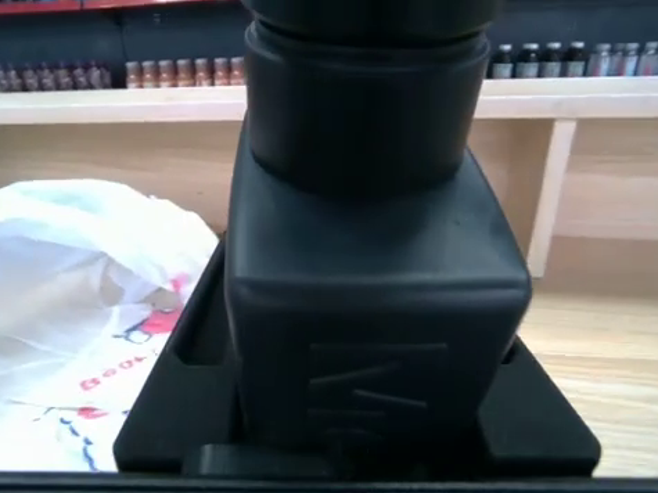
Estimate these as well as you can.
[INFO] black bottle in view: Yes.
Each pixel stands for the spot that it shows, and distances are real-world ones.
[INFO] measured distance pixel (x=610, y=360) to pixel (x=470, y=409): 368 mm.
